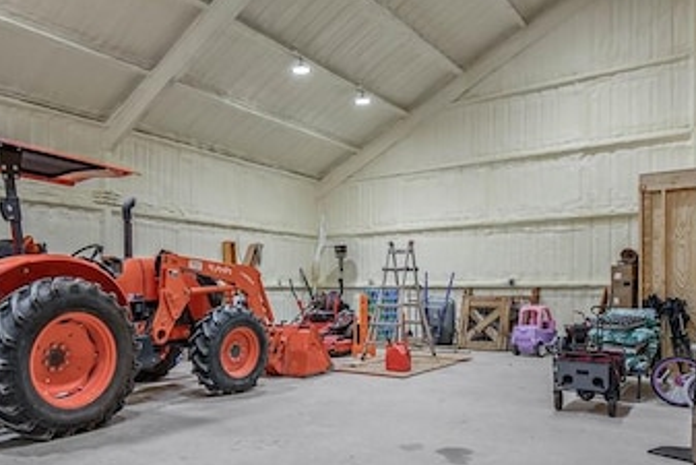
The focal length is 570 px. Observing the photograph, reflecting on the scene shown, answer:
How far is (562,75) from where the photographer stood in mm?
11931

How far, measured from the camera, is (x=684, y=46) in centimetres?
1089

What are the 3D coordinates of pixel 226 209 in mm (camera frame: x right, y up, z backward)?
(-2588, 437, -11870)

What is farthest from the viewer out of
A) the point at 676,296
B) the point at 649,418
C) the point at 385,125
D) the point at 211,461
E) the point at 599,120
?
the point at 385,125

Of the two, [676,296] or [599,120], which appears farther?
[599,120]

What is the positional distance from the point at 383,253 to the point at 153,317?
27.9 feet

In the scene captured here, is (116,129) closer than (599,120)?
Yes

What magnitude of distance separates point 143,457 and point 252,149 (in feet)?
31.0

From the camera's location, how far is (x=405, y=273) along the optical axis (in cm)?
1247

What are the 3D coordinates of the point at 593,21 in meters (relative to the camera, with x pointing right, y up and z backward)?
(4.55, 3.88, -11.78)

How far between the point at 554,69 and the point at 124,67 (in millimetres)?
8095

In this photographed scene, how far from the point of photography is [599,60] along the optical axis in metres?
11.6

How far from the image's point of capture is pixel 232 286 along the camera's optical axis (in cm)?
659

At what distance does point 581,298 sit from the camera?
441 inches

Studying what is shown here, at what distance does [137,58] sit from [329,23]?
3.35m

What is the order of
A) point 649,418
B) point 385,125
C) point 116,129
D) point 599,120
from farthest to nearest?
1. point 385,125
2. point 599,120
3. point 116,129
4. point 649,418

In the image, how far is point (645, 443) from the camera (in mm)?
4194

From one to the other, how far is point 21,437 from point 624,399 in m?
5.73

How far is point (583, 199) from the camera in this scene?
11378 mm

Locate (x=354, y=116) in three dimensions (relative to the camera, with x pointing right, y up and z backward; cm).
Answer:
(7, 247, -1297)

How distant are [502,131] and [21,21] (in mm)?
8933

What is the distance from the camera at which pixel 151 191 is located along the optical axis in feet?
33.6
